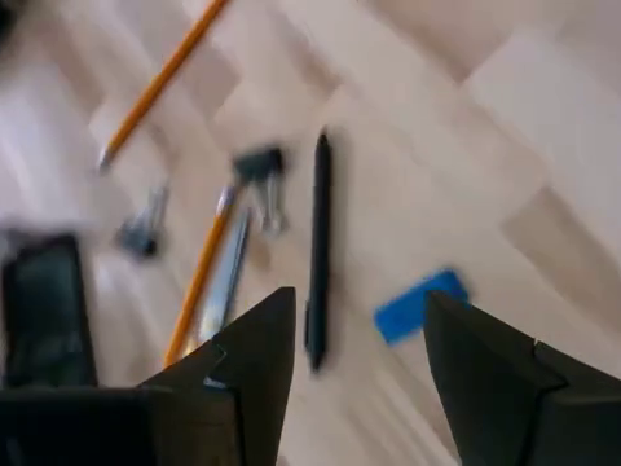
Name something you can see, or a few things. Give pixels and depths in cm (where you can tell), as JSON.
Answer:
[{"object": "tiny blue block", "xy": [421, 307]}, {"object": "small black clip", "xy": [260, 170], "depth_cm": 27.4}]

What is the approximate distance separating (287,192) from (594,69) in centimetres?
17.5

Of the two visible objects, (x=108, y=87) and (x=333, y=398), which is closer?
(x=333, y=398)

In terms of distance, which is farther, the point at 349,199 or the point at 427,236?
the point at 349,199

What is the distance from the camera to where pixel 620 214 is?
0.595 ft

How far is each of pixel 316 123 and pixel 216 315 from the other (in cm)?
14.2

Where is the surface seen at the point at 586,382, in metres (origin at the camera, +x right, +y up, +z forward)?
(0.040, -0.022, 0.058)

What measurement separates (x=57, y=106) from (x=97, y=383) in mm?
253

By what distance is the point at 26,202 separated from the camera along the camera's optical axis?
408 millimetres

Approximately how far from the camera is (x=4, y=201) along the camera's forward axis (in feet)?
1.40

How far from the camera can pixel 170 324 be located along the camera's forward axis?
306 mm

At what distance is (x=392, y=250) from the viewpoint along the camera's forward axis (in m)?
0.23

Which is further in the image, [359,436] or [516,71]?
[359,436]

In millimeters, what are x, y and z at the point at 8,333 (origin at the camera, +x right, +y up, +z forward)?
(-280, -93, 398)

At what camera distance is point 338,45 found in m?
0.26

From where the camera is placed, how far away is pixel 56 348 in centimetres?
35.6

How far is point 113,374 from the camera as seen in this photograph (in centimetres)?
33.0

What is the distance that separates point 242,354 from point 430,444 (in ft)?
0.60
